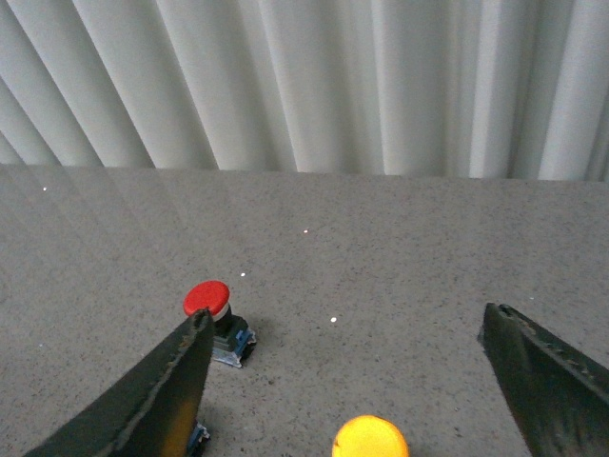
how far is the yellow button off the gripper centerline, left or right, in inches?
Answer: right 1.0 in
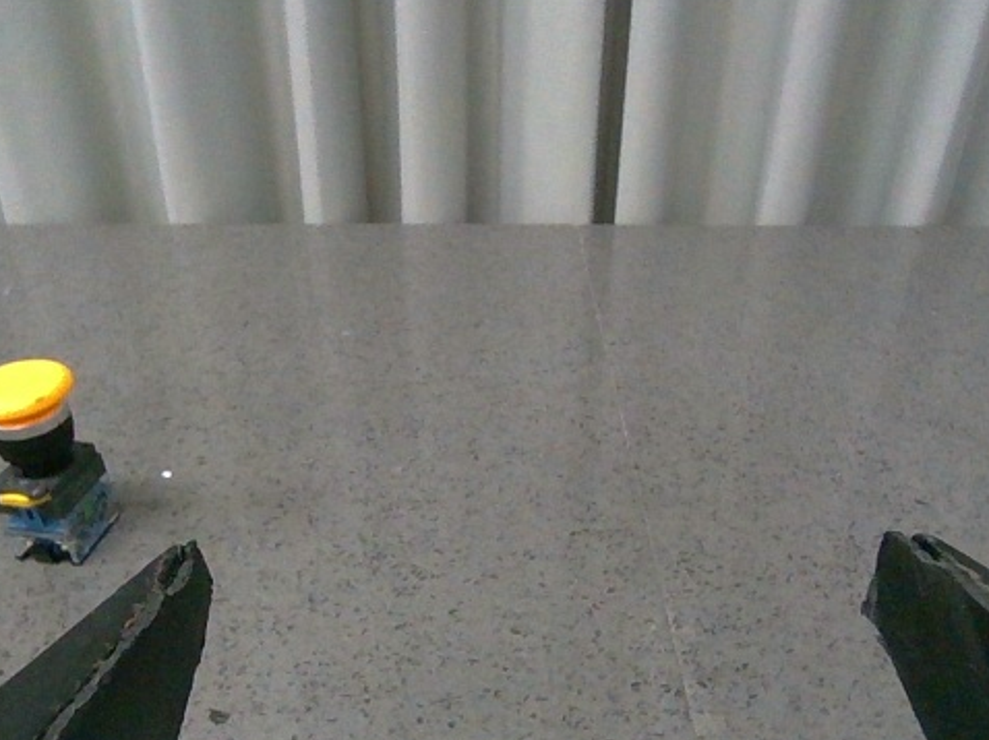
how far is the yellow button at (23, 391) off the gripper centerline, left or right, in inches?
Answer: left 6.5 in
